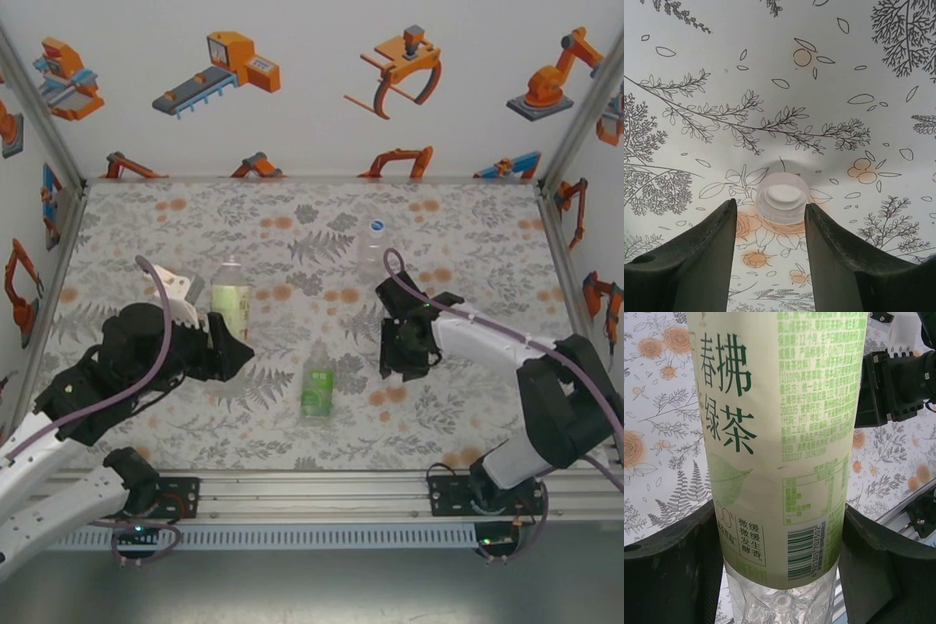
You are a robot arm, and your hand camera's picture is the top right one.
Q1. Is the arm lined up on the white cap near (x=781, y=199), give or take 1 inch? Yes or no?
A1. yes

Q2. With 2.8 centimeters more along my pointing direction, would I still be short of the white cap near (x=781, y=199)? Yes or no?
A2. no

